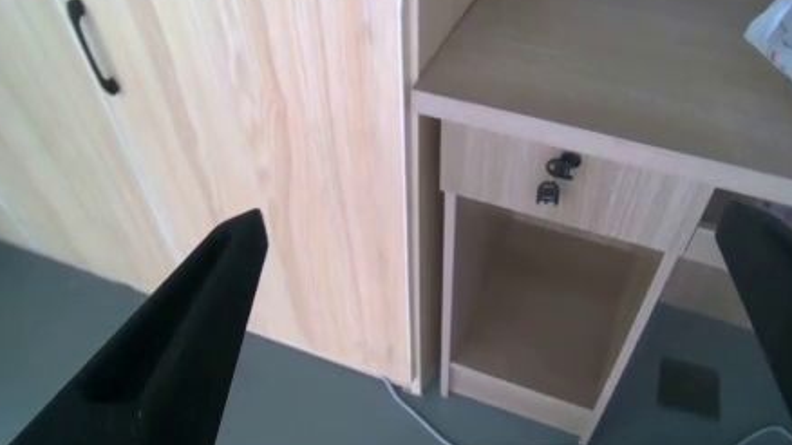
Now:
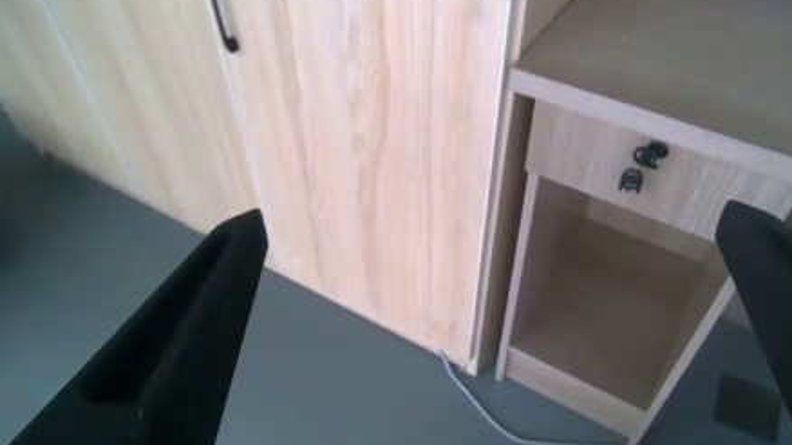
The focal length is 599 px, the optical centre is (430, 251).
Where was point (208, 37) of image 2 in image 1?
[84, 79]
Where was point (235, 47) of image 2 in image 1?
[116, 89]
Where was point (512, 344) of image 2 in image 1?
[453, 360]
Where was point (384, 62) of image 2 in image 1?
[278, 93]
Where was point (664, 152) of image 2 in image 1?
[577, 163]
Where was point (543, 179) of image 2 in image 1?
[460, 198]
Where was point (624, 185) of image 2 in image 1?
[542, 198]
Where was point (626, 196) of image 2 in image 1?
[545, 208]
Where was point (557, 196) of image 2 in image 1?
[477, 210]
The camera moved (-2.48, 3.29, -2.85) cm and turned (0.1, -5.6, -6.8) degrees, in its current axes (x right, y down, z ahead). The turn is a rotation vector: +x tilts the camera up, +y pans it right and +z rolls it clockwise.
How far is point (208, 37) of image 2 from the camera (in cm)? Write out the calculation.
Match in image 1: (84, 79)
Lens distortion: small
With the camera's turn undone = (84, 79) rotated by (-0.1, 5.6, 6.8) degrees = (179, 54)
Shift in x = 179 - 208 = -29 px
Pixels from centre = 179 - 430 = -251 px
Depth = (focal length * move right - pixels from centre * move ahead) / shift = (599 * (-2.48) - (-251) * (-2.85)) / (-29) = (-1485.52 - 715.35) / (-29) = -2200.87 / (-29) = 75.9 cm
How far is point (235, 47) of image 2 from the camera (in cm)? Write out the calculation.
Match in image 1: (116, 89)
Lens distortion: small
With the camera's turn undone = (116, 89) rotated by (-0.1, 5.6, 6.8) degrees = (207, 66)
Shift in x = 207 - 235 = -28 px
Pixels from centre = 207 - 430 = -223 px
Depth = (focal length * move right - pixels from centre * move ahead) / shift = (599 * (-2.48) - (-223) * (-2.85)) / (-28) = (-1485.52 - 635.55) / (-28) = -2121.07 / (-28) = 75.8 cm
